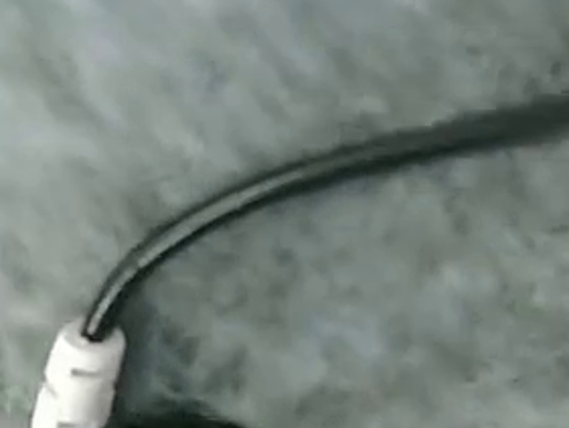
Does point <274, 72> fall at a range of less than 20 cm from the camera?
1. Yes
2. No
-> 1
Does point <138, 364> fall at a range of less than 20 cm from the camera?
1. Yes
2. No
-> 1
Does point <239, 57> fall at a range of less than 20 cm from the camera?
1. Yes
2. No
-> 1
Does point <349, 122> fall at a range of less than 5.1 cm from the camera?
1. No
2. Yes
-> 1
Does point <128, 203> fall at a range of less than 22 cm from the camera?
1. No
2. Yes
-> 2
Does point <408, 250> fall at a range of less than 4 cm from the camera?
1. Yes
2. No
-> 2
